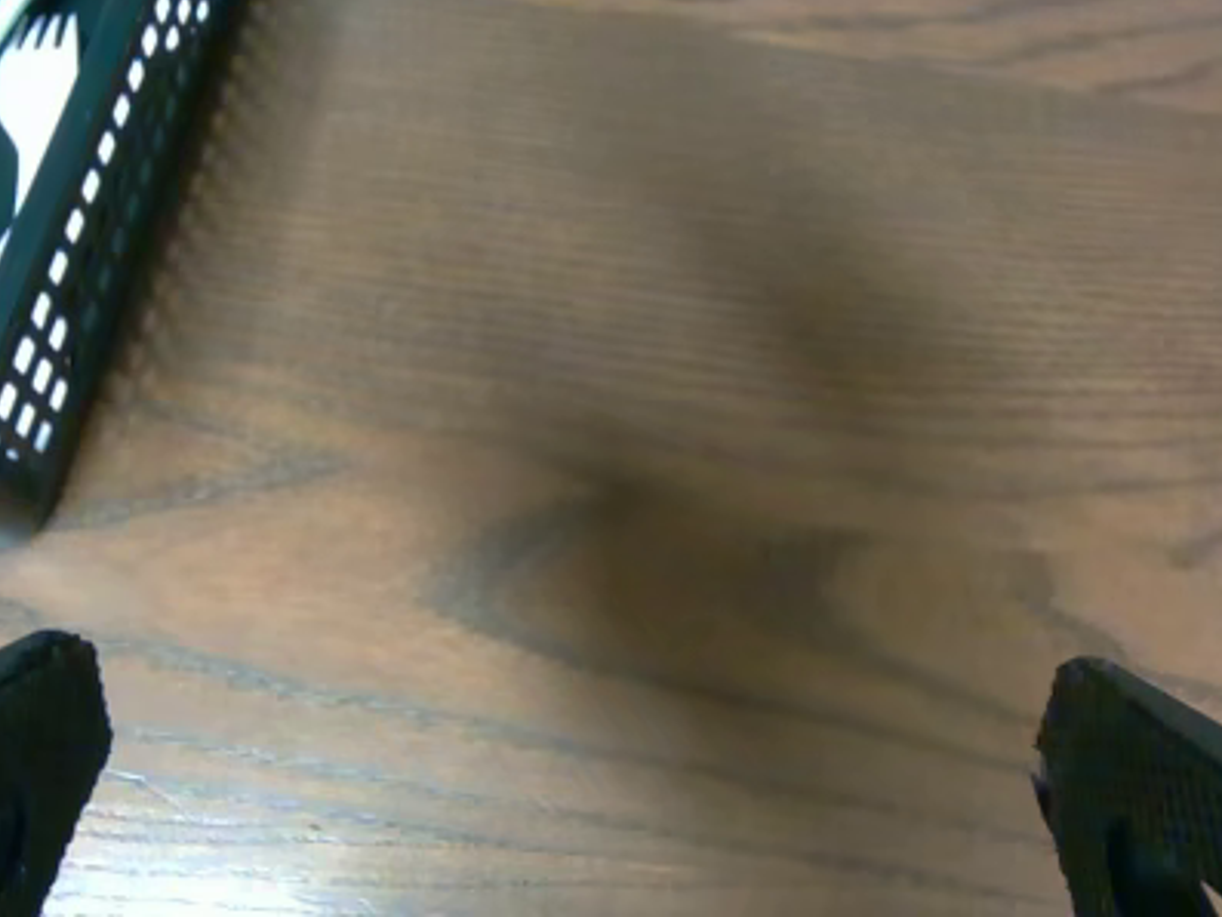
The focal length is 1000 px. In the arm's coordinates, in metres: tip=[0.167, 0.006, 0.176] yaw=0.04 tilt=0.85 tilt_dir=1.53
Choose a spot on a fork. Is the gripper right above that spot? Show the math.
Fork: at (35, 75)
Spot straight below the gripper: (505, 775)
Error right in the image ≈ -0.159 m
Error up in the image ≈ 0.208 m
Image right, in the arm's axes = (cos(yaw), sin(yaw)) = (cos(0.04), sin(0.04)) = (0.999, 0.040)
Image up, in the arm's axes = (-sin(yaw), cos(yaw)) = (-0.040, 0.999)
Move = error right × image right + error up × image up = -0.159 × (0.999, 0.040) + 0.208 × (-0.040, 0.999) = (-0.167, 0.201) m
Target = tip + move = (0.167, 0.006) + (-0.167, 0.201) = (0.000, 0.207) m
Length of the move = √((-0.167)² + 0.201²) = 0.261 m
Lined up (within 0.02 m)? 0.261 ≥ 0.02, so no
